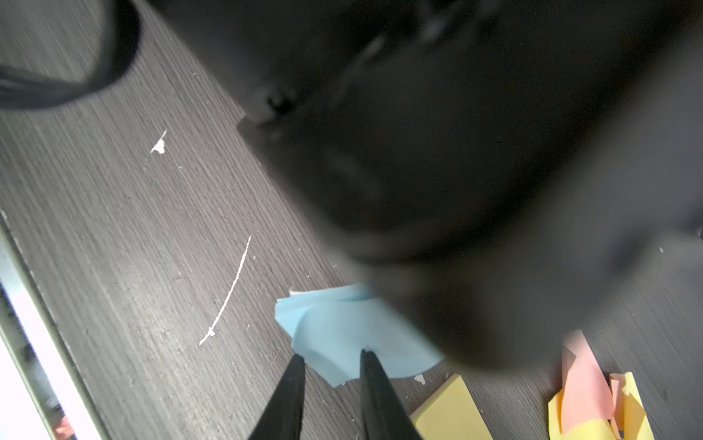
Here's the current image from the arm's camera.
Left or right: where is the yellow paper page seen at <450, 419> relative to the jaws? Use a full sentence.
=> To grasp the yellow paper page seen at <450, 419>, the jaws have to slide right.
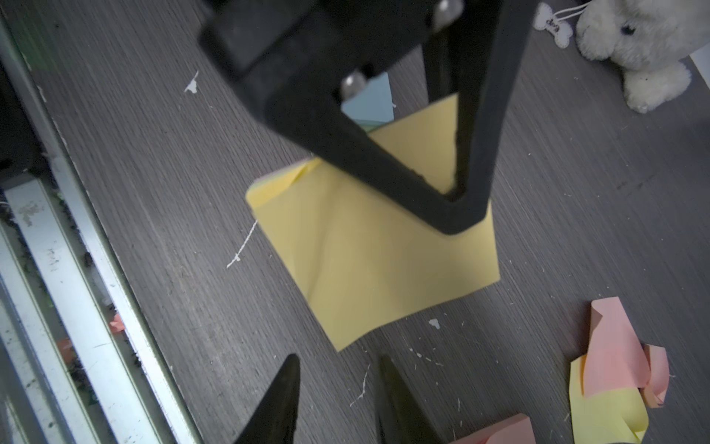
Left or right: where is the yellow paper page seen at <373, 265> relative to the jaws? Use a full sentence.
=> To grasp the yellow paper page seen at <373, 265>, the jaws have to slide right.
